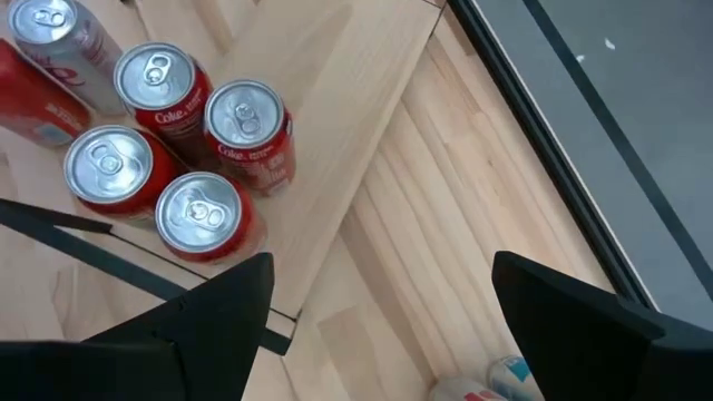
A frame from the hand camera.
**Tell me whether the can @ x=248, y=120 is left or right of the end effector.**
left

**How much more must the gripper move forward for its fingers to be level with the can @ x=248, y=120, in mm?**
165

